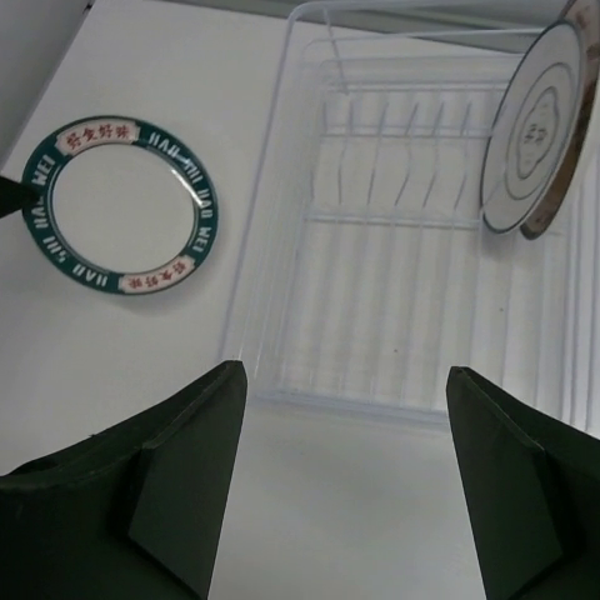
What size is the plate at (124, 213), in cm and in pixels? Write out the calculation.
Physical size ≈ 18.1 cm
Opposite edges: (120, 116), (120, 294)
Size in the image = 294 - 116 = 178 px
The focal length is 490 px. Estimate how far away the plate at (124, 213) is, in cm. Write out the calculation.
Depth = focal length * physical size / size in the image = 490 * 18.1 / 178 = 49.8 cm
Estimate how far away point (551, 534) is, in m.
0.074
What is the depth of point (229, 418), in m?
0.133
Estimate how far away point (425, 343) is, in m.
0.496
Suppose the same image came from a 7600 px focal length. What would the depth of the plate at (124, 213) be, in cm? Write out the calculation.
Depth = focal length * physical size / size in the image = 7600 * 18.1 / 178 = 772.8 cm
